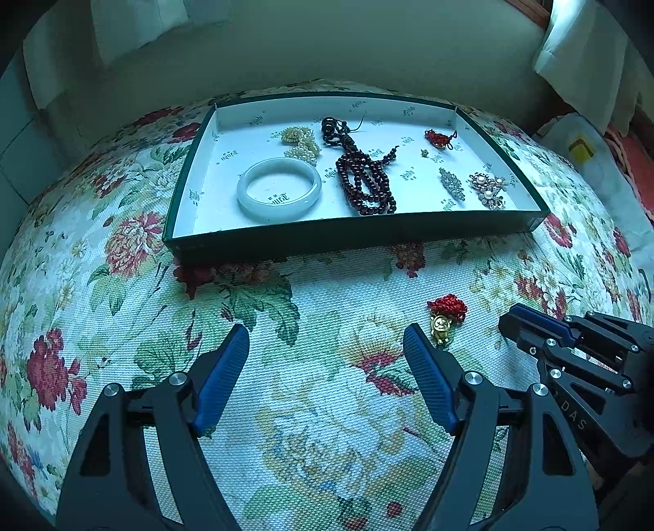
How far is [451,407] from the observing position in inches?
2.51

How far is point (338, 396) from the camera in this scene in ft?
0.41

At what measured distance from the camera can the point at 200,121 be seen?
310 millimetres

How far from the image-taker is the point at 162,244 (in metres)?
0.17

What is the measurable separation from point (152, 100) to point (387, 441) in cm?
64.8

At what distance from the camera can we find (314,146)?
0.22m

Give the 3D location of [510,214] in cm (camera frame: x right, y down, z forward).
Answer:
(15.0, -4.0, 16.3)

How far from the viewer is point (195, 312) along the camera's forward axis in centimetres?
14.3

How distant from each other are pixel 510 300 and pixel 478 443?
15.7 cm

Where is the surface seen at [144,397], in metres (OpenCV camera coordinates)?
(-0.066, 0.048, 0.064)

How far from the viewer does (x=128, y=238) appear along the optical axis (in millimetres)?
169

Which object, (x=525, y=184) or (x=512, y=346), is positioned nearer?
(x=512, y=346)

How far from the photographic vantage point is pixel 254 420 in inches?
4.44

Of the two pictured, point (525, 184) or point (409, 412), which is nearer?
point (409, 412)

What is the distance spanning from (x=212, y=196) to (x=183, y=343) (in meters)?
0.12

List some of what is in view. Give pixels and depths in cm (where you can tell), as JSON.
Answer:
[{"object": "floral cloth", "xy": [286, 409], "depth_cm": 11.8}, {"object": "dark green tray", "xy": [352, 237], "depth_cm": 16.0}, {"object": "yellow-labelled bag", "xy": [581, 151]}, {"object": "red knot charm", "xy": [437, 138], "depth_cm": 25.3}, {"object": "white bangle", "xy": [278, 188]}]

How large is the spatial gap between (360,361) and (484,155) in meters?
0.29
